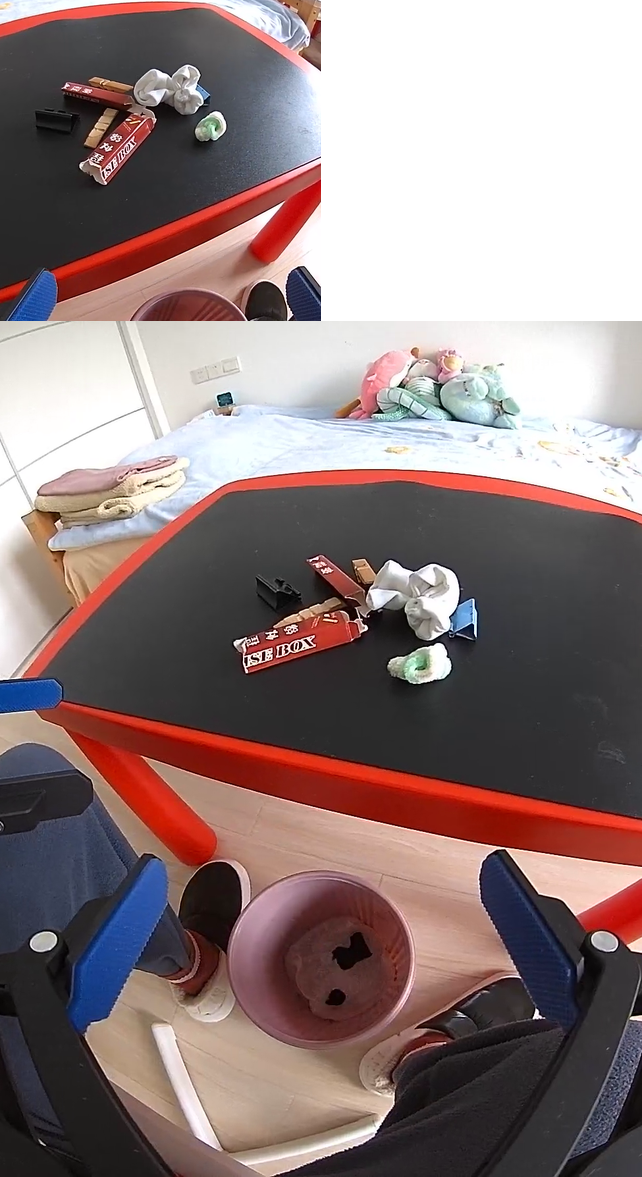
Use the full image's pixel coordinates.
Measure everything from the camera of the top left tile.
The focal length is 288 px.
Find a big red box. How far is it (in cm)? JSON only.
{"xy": [119, 149], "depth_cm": 23.7}
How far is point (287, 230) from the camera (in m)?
0.62
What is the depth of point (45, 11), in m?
0.62
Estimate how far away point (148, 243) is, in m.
0.20
